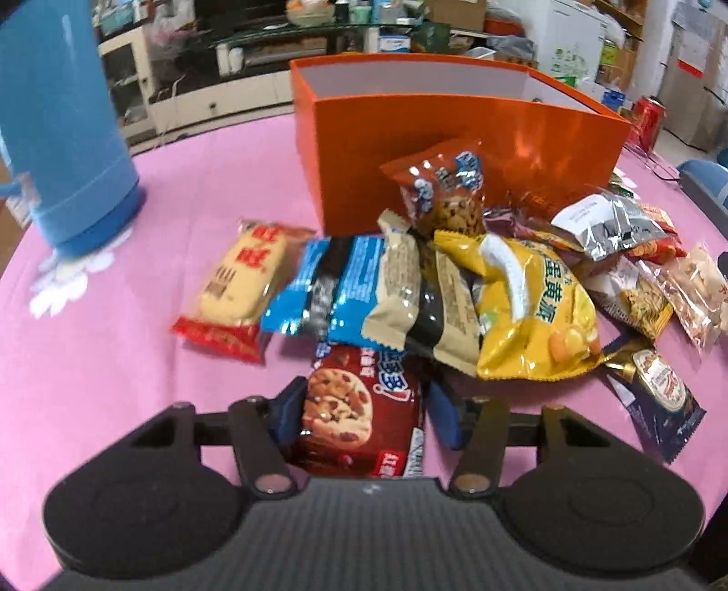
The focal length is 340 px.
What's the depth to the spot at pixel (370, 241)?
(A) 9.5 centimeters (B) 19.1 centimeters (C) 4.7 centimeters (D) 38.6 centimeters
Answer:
(B) 19.1 centimeters
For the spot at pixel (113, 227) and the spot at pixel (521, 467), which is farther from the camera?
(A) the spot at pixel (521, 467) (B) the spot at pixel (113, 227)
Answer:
(B) the spot at pixel (113, 227)
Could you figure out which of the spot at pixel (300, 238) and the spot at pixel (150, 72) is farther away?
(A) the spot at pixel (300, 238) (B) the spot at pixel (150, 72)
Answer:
(B) the spot at pixel (150, 72)
